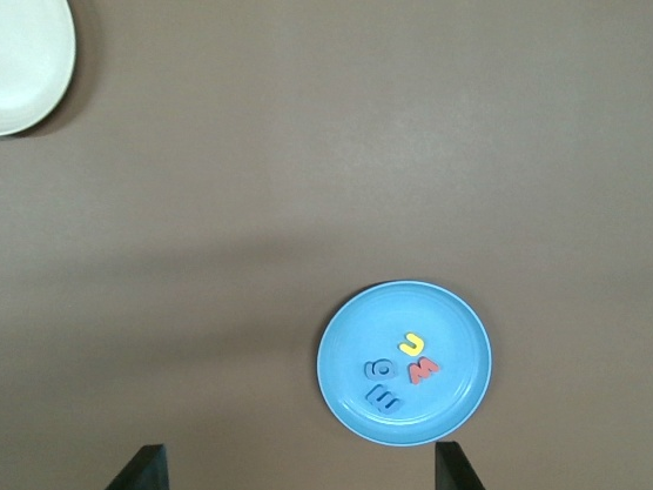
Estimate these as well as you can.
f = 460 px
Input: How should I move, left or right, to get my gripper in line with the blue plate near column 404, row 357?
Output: right
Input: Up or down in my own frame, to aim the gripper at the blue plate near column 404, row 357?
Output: down
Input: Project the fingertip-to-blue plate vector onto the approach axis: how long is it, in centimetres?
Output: 36.4
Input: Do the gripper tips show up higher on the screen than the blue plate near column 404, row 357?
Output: no
